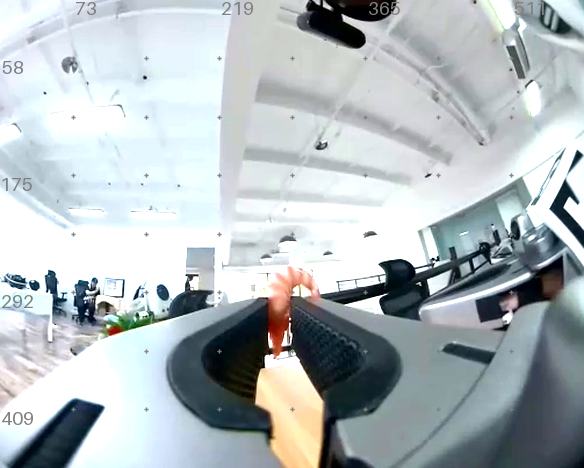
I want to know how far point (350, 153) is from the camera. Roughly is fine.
roughly 12 feet

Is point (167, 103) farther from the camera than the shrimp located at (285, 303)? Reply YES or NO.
YES

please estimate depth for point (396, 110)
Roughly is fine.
roughly 8 feet

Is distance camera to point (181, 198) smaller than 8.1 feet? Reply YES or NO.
NO

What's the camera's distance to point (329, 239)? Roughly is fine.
roughly 29 feet

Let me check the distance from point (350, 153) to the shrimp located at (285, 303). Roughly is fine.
roughly 14 feet

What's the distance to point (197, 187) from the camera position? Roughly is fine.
roughly 14 feet

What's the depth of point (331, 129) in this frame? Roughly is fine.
roughly 10 feet

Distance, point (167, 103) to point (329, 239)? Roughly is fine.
roughly 27 feet

